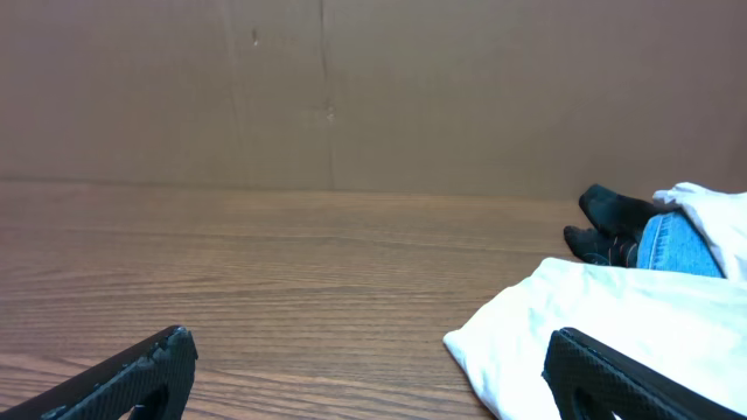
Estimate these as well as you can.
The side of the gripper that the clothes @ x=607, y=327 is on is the right.
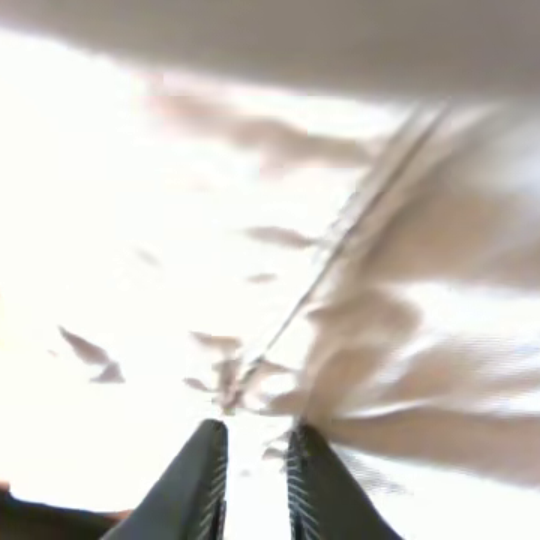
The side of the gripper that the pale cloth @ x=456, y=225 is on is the right.
